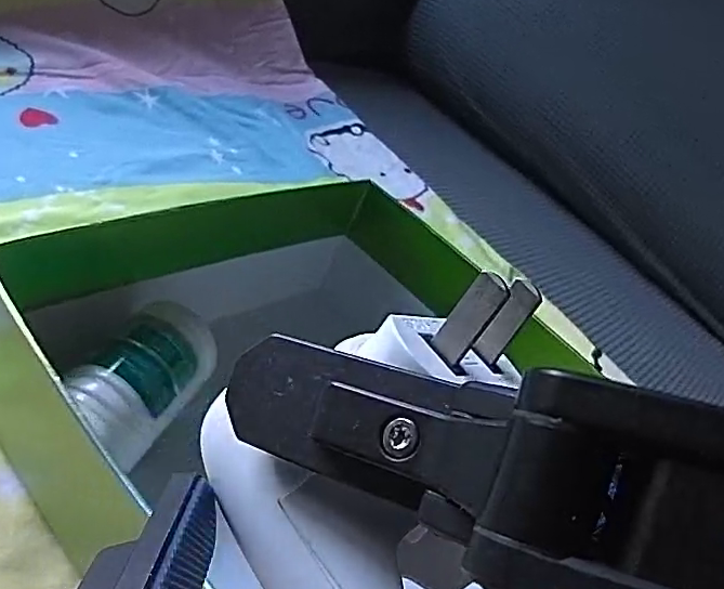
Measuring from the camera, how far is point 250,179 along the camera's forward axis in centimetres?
43.7

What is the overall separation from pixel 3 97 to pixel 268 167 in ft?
0.634

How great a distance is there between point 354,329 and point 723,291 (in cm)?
45.6

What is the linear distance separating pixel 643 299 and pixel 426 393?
1.894 ft

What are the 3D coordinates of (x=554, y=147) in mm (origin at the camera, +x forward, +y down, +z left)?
(681, -157, -205)

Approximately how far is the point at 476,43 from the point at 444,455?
717mm

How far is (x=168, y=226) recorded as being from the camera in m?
0.251

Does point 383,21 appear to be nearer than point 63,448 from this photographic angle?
No

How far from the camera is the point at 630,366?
479 mm

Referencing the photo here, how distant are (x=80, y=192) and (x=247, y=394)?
29.4 centimetres

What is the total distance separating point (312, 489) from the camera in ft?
0.332

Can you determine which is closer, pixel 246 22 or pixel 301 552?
pixel 301 552

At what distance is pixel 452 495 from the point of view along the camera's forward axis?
7.6 centimetres

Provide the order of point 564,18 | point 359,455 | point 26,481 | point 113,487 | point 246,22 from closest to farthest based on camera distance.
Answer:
point 359,455 < point 113,487 < point 26,481 < point 246,22 < point 564,18

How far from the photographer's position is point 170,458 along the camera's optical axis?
0.796ft

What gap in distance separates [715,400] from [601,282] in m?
0.150

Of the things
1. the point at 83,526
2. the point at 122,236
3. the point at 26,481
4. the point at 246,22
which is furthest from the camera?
the point at 246,22

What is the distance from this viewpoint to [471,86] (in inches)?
28.50

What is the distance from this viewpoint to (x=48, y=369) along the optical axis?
6.44 inches

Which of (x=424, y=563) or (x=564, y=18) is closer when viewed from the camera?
(x=424, y=563)

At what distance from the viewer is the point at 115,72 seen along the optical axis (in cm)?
46.2

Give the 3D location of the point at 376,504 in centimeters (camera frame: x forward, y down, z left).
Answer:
(9.9, 3.2, -0.2)

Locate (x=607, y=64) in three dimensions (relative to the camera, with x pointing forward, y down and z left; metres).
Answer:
(0.654, -0.248, -0.263)
